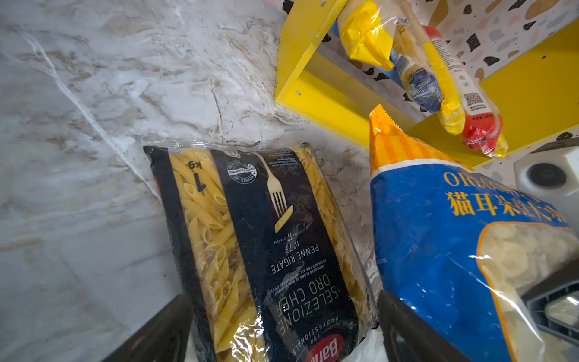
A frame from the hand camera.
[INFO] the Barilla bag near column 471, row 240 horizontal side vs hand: right
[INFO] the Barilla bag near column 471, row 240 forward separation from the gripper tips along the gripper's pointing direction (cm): 3.3
